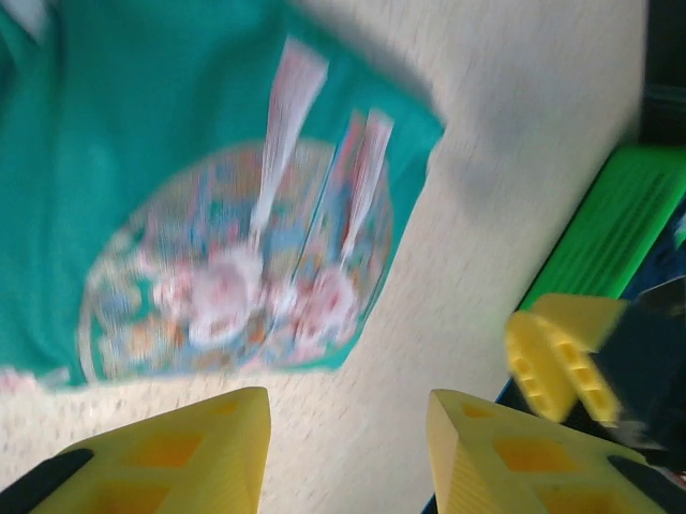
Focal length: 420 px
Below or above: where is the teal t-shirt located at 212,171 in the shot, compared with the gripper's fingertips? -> above
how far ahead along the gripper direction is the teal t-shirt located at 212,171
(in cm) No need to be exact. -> 8 centimeters
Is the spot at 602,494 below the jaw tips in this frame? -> yes
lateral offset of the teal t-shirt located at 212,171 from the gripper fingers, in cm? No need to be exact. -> left 5 centimeters
